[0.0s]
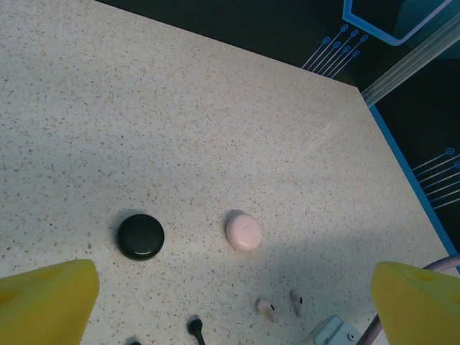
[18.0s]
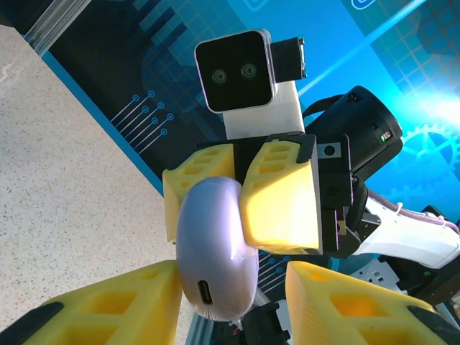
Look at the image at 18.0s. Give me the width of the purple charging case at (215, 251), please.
0.022 m.
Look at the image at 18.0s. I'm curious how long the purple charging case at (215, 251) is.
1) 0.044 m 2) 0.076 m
1)
